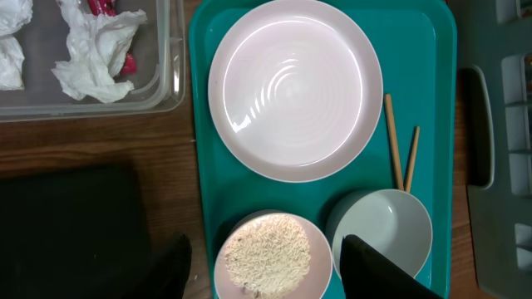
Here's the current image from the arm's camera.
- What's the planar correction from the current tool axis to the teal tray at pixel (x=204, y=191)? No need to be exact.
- The sideways and vertical offset from the gripper's axis to the teal tray at pixel (x=204, y=191) is 7 cm to the left and 9 cm down.
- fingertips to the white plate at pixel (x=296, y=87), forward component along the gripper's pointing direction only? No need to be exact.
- 22 cm from the fingertips.
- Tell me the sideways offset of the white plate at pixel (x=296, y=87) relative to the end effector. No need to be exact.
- About 3 cm to the right.
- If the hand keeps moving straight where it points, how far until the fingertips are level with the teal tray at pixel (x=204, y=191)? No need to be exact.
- Around 16 cm forward.
